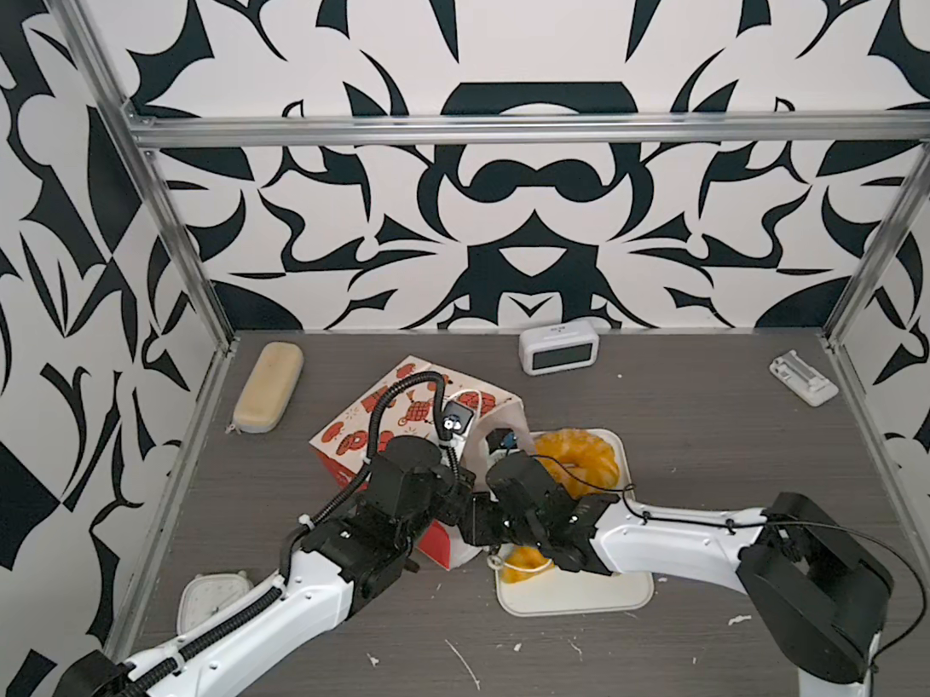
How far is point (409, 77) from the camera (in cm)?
91.6
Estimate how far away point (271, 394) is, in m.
1.094
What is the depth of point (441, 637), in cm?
87.3
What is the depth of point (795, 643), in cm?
51.2
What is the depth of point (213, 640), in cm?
46.8
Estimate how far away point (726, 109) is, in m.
0.951
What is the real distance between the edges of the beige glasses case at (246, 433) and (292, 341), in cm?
19.0
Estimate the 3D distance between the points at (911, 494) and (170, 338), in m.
1.260
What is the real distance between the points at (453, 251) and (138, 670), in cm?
84.7
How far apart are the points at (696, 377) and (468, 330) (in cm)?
44.0
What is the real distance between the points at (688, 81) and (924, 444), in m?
0.670
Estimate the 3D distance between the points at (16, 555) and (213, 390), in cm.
49.4
